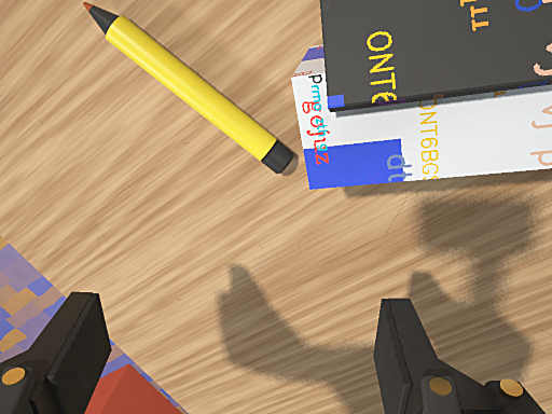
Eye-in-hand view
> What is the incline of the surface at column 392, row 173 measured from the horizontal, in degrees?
0°
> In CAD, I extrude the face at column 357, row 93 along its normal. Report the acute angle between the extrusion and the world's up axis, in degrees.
30°
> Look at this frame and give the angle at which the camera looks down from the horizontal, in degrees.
60°
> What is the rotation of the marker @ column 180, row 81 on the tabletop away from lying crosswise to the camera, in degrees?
38°
